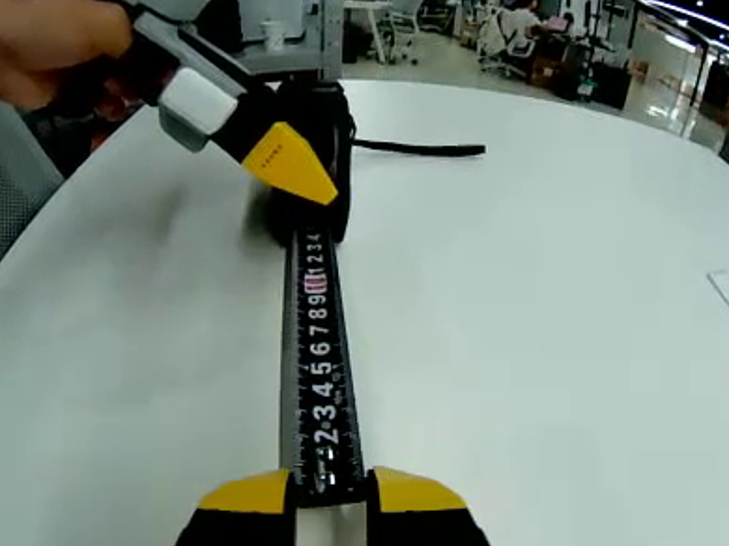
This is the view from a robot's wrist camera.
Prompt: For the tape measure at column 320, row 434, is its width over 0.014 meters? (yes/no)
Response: yes

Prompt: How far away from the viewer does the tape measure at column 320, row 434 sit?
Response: 0.125 meters

